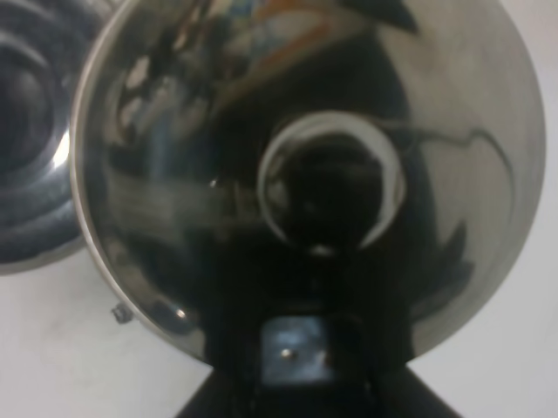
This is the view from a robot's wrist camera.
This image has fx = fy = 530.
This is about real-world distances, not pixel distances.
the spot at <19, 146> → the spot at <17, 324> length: 6.2 cm.
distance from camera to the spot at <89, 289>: 19.2 cm.
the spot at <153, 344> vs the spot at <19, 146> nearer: The spot at <19, 146>.
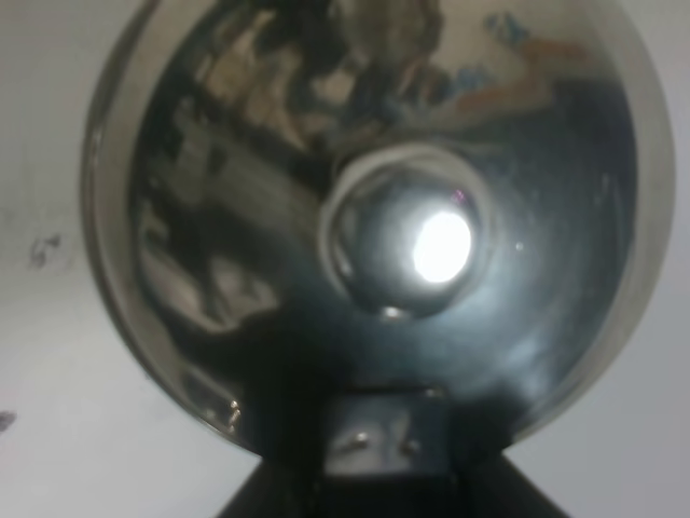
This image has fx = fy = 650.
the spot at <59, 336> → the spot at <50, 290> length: 2.3 cm.
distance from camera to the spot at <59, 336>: 22.1 cm.
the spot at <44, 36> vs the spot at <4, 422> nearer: The spot at <44, 36>.
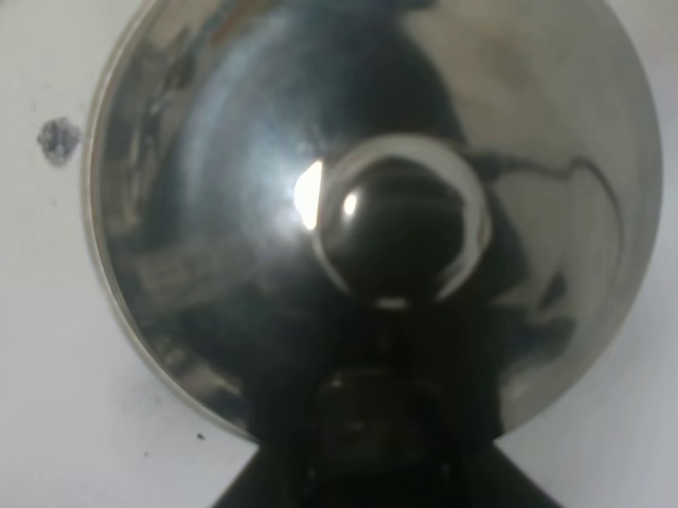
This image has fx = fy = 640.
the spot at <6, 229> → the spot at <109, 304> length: 3.2 cm.
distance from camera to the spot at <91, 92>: 17.3 cm.
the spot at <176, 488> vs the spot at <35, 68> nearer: The spot at <35, 68>.
